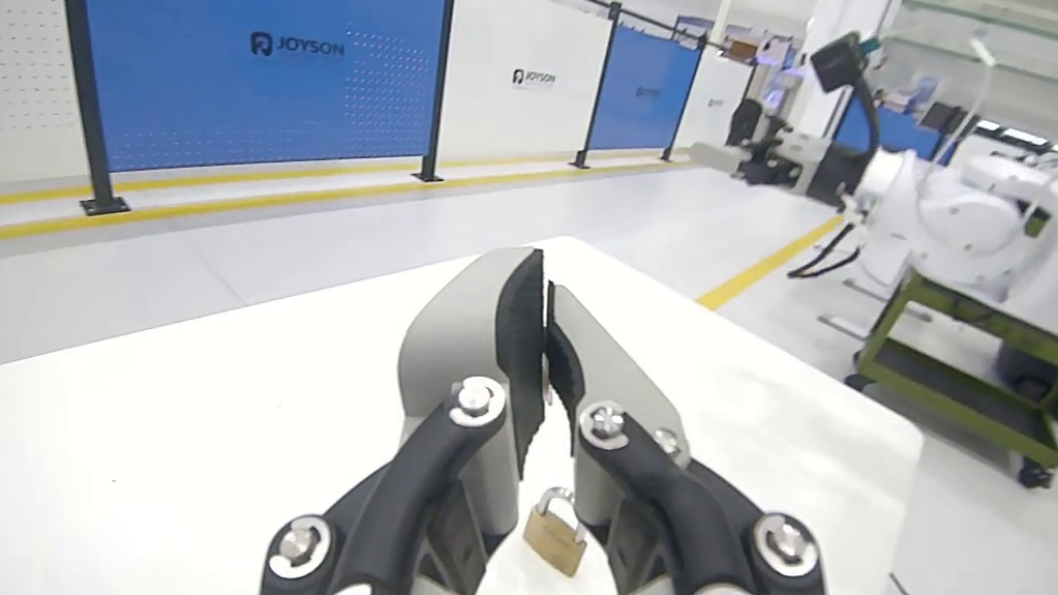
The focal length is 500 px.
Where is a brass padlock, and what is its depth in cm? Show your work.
Location: (551, 538)
Endpoints: (534, 509), (586, 546)
Size in the image = sqrt((586 - 534)^2 + (546 - 509)^2) = 64 px
Physical size ≈ 4.3 cm
Depth = focal length * physical size / size in the image = 500 * 4.3 / 64 = 33.6 cm
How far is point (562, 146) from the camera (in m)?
3.611
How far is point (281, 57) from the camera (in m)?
1.956
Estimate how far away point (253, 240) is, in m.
1.749
